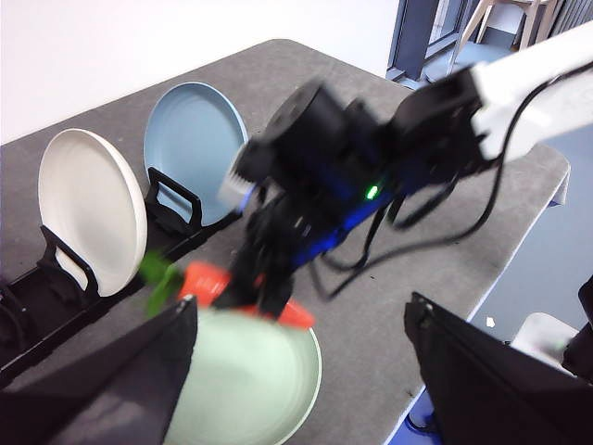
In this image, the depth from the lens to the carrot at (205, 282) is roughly 37cm.
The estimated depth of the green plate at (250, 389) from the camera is 46cm.
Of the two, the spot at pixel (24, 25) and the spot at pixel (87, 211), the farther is the spot at pixel (24, 25).
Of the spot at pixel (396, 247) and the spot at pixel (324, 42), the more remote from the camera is the spot at pixel (324, 42).
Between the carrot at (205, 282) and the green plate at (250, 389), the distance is 16cm.
